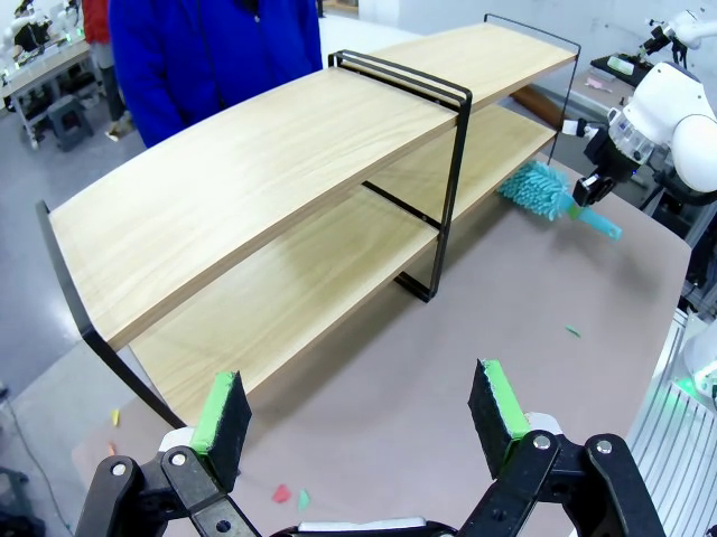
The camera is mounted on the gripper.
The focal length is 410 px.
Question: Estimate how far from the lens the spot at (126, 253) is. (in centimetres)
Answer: 27.9 cm

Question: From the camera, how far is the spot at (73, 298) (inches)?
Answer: 9.0 in

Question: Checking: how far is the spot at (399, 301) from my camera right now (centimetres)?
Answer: 66.7 cm

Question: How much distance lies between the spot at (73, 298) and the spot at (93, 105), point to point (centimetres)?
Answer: 437.2 cm

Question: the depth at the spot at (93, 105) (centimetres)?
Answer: 331.6 cm

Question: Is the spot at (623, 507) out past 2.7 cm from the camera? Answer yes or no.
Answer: yes

